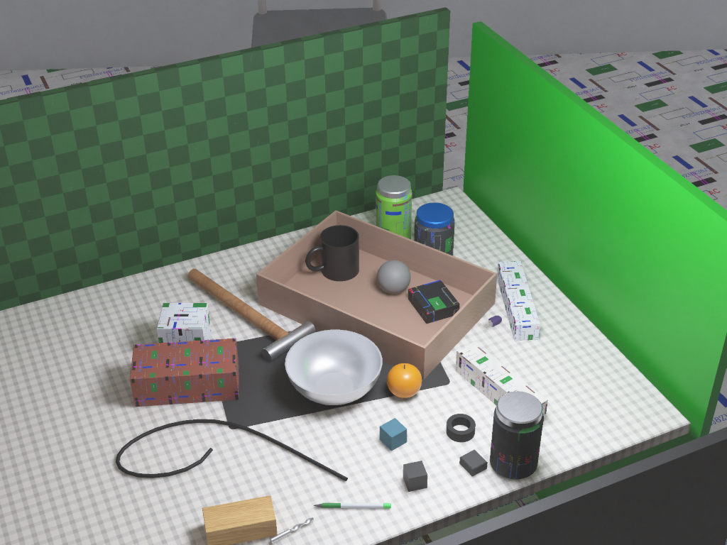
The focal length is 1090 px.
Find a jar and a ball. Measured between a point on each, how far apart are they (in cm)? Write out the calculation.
Jar: pixel (516, 435), depth ≈ 169.6 cm
Ball: pixel (393, 277), depth ≈ 209.6 cm
Difference in the image plane ≈ 30.4 cm
Depth difference = 209.6 − 169.6 = 40.0 cm
Straight-line distance = √(difference in the image plane² + depth difference²) = √(30.4² + 40.0²) = 50.2 cm
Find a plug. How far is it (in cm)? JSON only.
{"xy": [493, 321], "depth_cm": 205.8}
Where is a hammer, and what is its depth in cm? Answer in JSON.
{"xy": [254, 317], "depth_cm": 205.6}
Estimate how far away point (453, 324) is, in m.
1.977
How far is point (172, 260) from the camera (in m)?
2.340
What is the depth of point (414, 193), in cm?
253.0
